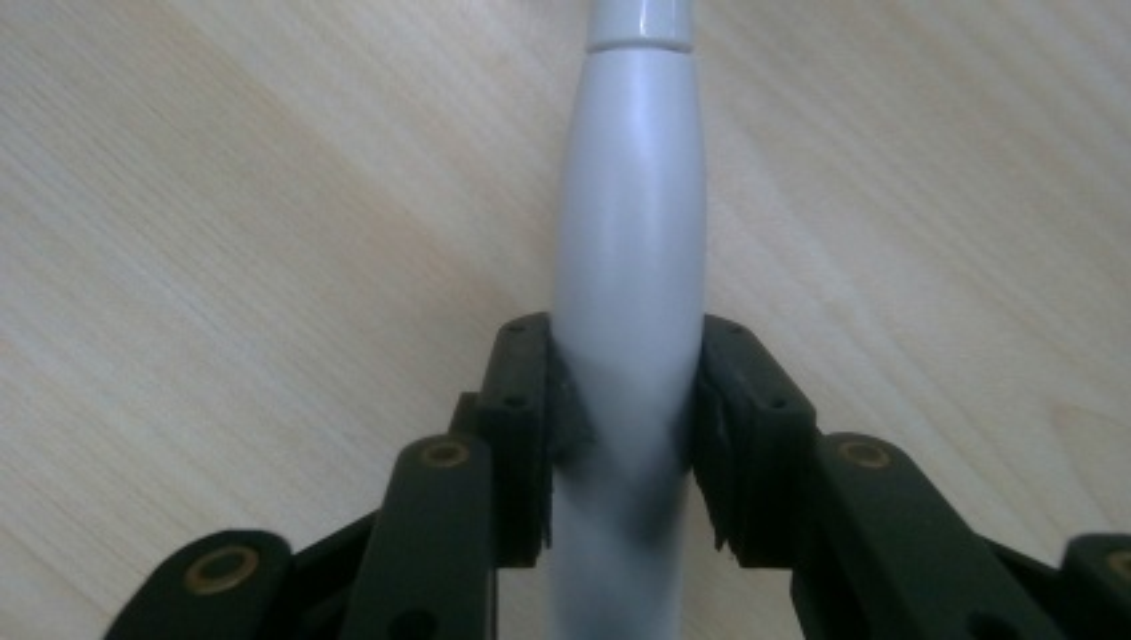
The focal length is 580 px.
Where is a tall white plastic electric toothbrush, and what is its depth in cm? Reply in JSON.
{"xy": [625, 316], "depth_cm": 8.5}
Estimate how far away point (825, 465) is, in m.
0.066
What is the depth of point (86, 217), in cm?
13.1
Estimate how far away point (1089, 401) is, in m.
0.135
